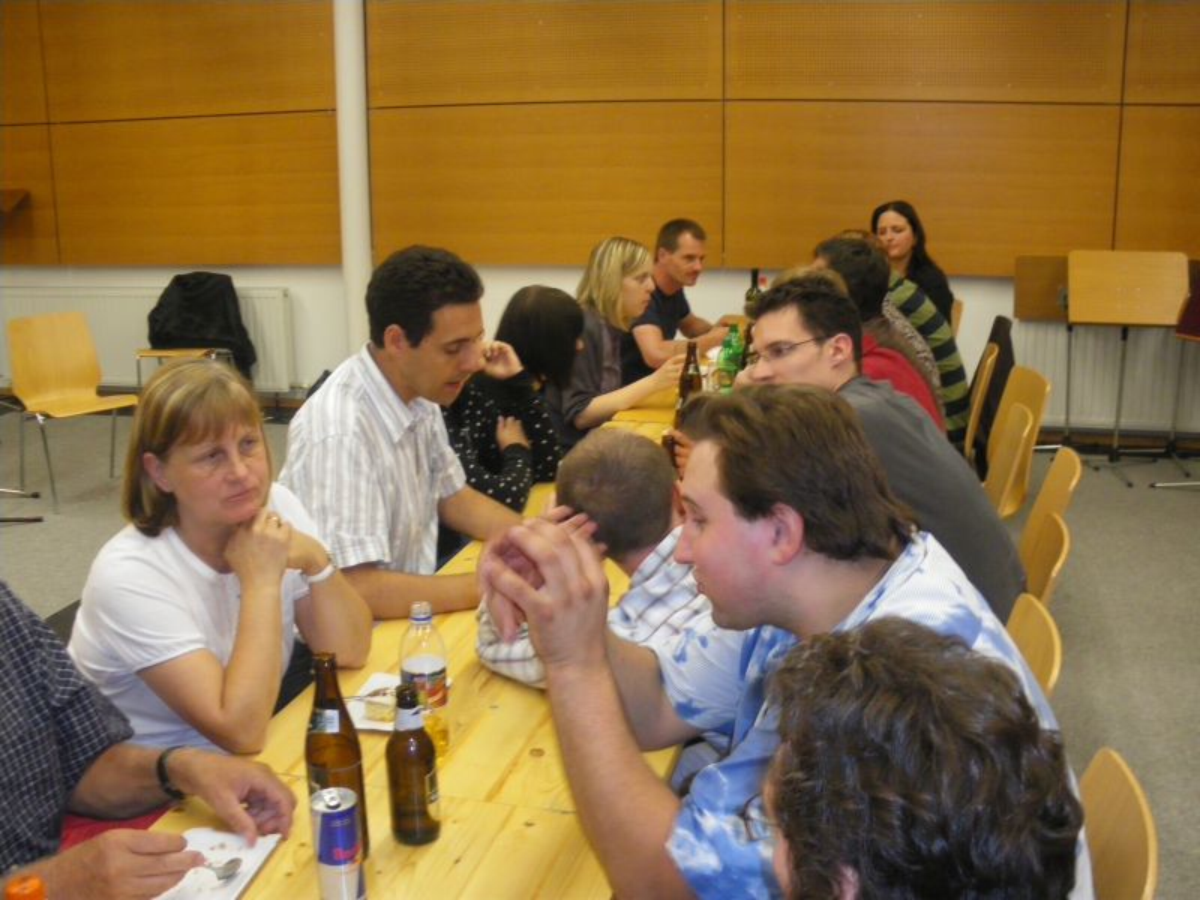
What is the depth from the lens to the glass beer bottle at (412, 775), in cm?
153.5
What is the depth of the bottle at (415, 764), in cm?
153.5
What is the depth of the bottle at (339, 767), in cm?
149.1
